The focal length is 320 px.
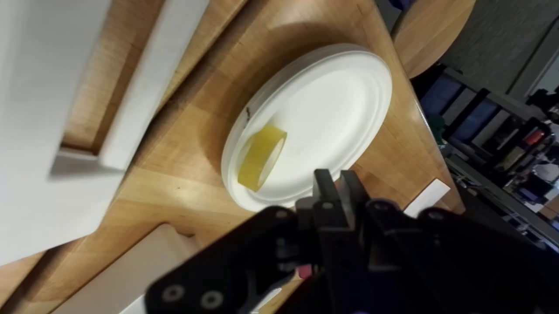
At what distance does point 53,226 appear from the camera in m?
0.164

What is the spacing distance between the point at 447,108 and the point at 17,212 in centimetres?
321.1

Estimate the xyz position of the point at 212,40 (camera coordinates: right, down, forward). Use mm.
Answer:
(-36, -61, 168)

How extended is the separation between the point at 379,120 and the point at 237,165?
13.9 centimetres

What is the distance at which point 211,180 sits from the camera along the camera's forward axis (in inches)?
9.69

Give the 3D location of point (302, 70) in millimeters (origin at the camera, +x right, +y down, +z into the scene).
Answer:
(13, -51, 191)

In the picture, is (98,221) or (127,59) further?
(98,221)

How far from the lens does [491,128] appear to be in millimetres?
2818

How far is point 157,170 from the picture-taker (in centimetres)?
20.7

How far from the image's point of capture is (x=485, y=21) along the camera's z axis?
2.756 metres

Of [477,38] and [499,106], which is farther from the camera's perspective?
[477,38]

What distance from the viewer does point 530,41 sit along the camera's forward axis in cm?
367.8

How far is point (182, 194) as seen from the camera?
23.8cm

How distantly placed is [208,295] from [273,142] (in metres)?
0.129

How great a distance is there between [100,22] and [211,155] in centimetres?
12.6

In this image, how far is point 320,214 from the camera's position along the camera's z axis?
121 mm

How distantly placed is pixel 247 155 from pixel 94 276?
15.3 centimetres

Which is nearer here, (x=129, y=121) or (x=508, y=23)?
(x=129, y=121)

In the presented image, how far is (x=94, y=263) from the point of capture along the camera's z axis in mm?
234

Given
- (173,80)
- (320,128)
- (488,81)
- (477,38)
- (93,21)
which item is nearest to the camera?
(93,21)

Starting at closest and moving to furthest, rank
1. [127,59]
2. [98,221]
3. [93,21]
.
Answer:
1. [93,21]
2. [127,59]
3. [98,221]

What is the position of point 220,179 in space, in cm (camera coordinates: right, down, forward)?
(-4.7, 1.7, 25.1)

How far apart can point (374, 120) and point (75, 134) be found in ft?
0.726
